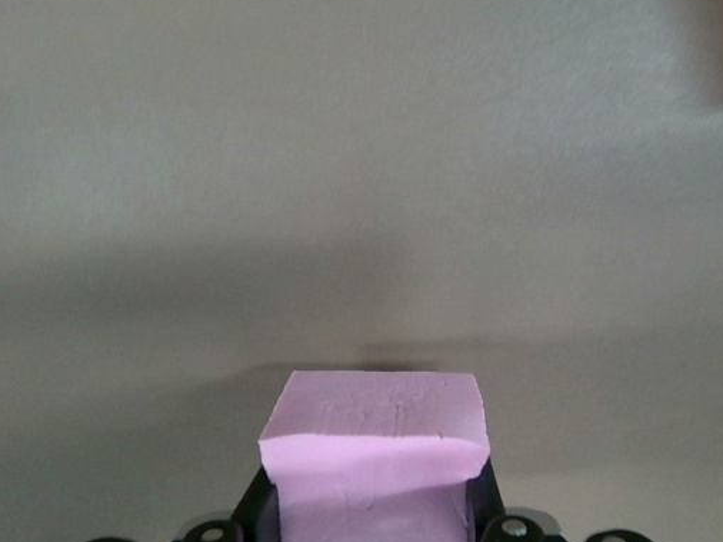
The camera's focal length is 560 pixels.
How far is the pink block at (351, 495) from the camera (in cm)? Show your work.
True size ≈ 4.5 cm
Edge pixels: (279, 495), (465, 495)
Size in pixels = 465 − 279 = 186 px
Distance from the camera = focal length × true size / size in pixels = 560 × 4.5 / 186 = 13.5 cm
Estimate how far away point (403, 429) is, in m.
0.136
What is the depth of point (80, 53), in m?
0.206
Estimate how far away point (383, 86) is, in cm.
21.1
